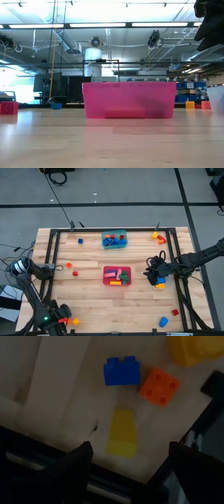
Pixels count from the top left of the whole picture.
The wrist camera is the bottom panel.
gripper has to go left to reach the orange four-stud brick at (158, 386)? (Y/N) N
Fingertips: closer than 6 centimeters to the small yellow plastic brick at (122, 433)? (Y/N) Y
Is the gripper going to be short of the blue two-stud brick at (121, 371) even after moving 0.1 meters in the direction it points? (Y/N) N
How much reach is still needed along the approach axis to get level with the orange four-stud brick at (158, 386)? 5.3 centimeters
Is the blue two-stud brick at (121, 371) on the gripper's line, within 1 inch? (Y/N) N
